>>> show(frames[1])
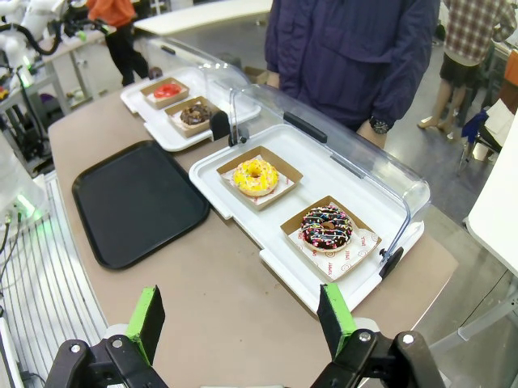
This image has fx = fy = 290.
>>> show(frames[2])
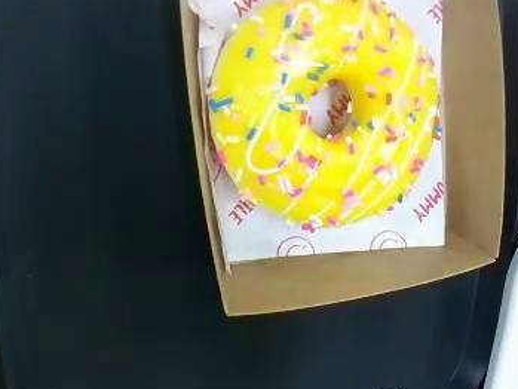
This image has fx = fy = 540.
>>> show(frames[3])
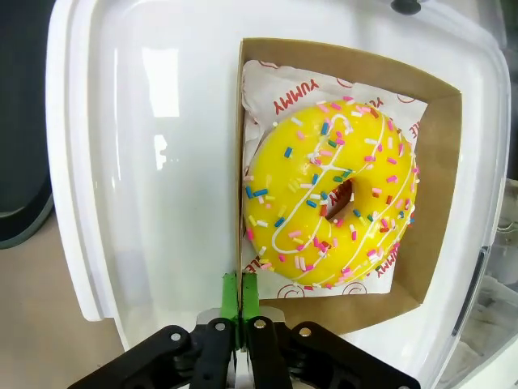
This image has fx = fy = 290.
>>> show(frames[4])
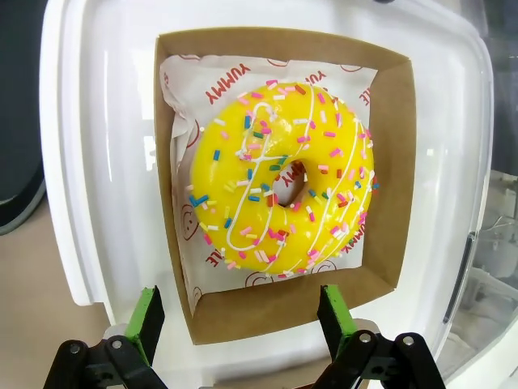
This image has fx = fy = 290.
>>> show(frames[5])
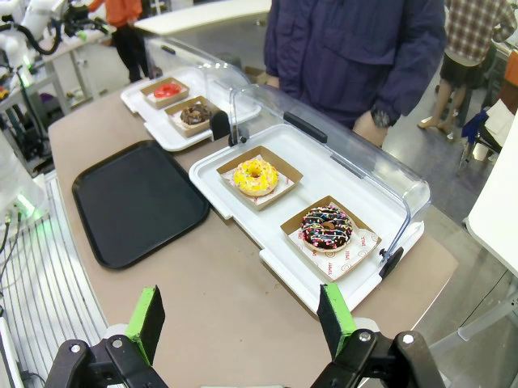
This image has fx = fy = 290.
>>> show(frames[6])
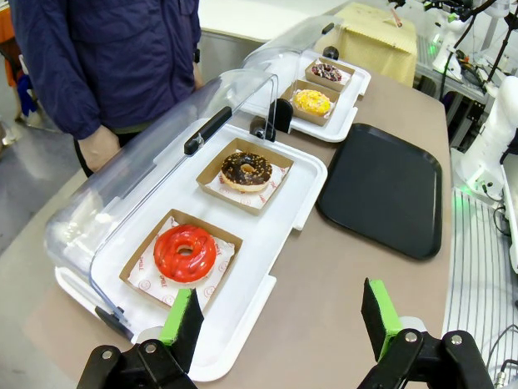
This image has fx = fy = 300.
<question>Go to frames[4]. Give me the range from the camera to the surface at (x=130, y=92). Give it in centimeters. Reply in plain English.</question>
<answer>Its depth is about 12.1 centimetres.</answer>
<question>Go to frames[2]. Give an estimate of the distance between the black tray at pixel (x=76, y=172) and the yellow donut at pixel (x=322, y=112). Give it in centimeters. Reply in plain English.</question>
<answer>About 10.4 centimetres.</answer>
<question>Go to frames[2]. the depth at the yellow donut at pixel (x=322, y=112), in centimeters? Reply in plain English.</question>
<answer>The yellow donut at pixel (x=322, y=112) sits about 21.6 centimetres away.</answer>
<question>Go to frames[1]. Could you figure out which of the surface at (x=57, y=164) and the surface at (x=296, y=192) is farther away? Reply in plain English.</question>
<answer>The surface at (x=57, y=164) is the farther one.</answer>
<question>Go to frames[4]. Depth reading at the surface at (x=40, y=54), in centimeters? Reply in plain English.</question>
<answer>Maybe 8.9 centimetres.</answer>
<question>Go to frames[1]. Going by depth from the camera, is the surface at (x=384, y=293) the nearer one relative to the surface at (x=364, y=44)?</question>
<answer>yes</answer>
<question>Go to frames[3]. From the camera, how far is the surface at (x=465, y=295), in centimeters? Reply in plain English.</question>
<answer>It's roughly 21.6 centimetres from the lens.</answer>
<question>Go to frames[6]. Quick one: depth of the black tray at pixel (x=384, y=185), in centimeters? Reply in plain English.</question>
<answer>It's about 61.2 centimetres away.</answer>
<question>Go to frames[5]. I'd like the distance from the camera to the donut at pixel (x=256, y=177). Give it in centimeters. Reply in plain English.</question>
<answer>It's roughly 62.1 centimetres from the lens.</answer>
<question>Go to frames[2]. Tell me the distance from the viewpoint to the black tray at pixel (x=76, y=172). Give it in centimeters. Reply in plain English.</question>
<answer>Roughly 21.3 centimetres from the viewpoint.</answer>
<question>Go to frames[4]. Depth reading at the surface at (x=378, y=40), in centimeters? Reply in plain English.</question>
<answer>Roughly 15.9 centimetres.</answer>
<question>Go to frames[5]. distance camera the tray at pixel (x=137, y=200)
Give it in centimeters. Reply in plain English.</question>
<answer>Somewhere near 61.8 centimetres.</answer>
